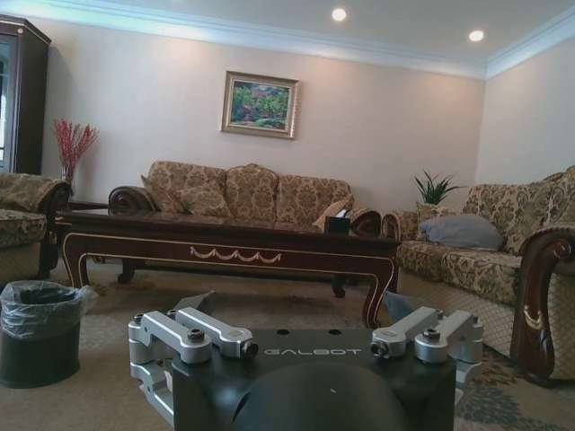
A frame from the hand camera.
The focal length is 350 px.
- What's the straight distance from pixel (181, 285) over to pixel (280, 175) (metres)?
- 1.59 m.
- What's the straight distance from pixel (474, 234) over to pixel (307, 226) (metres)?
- 1.09 m.
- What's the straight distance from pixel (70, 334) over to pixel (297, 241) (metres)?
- 1.02 m.
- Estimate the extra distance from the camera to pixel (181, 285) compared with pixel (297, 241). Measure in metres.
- 0.71 m.
